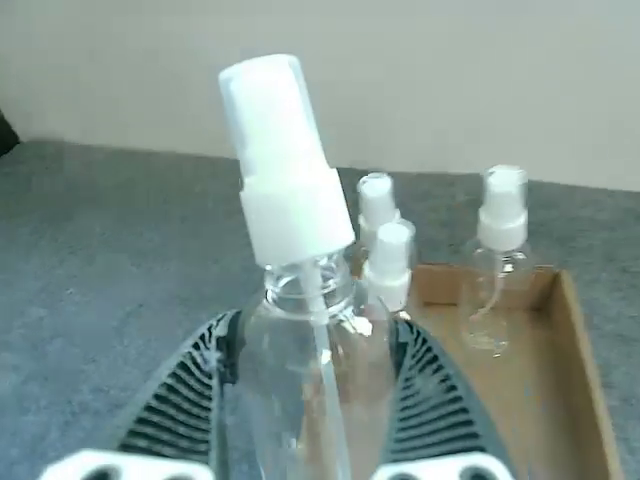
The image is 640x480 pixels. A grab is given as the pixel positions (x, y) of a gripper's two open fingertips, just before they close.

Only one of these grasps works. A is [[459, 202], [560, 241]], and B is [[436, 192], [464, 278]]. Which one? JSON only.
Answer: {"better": "A", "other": "misses"}

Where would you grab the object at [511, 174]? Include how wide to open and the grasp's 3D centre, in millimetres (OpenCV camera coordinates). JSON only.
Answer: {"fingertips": [[448, 230], [556, 218]], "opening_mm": 52, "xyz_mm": [86, -8, 227]}

